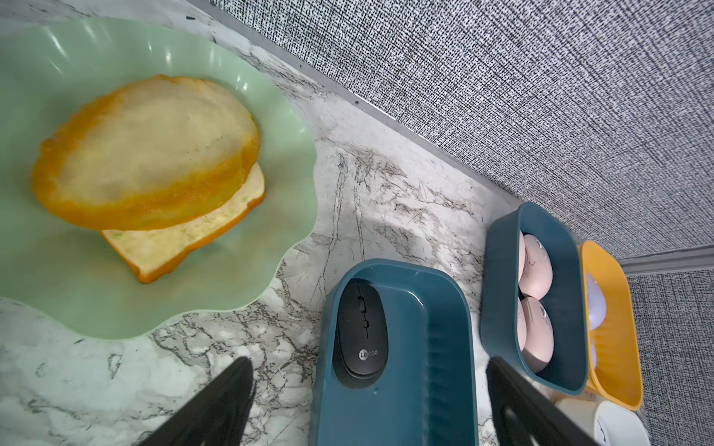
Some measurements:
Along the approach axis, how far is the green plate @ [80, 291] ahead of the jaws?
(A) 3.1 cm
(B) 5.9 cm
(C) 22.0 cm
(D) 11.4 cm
(B) 5.9 cm
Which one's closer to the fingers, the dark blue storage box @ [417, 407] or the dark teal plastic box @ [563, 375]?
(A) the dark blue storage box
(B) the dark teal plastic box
(A) the dark blue storage box
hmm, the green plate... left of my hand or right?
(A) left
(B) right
(A) left
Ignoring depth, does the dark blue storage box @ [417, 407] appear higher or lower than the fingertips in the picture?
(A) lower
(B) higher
(A) lower
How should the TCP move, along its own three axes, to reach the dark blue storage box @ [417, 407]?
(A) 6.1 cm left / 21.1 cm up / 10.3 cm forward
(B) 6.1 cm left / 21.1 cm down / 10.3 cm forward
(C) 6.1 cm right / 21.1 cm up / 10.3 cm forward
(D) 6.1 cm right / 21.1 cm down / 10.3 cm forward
(D) 6.1 cm right / 21.1 cm down / 10.3 cm forward
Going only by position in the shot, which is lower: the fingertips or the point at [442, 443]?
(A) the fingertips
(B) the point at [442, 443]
(B) the point at [442, 443]
